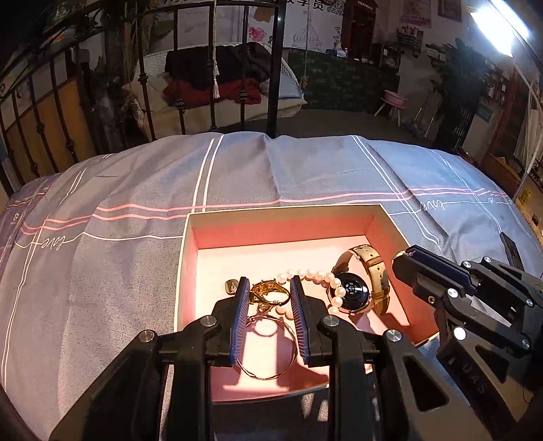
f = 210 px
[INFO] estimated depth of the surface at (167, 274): 0.18 m
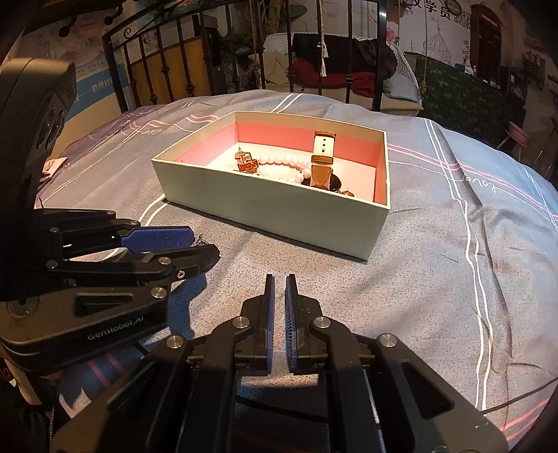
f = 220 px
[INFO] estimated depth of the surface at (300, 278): 0.14 m
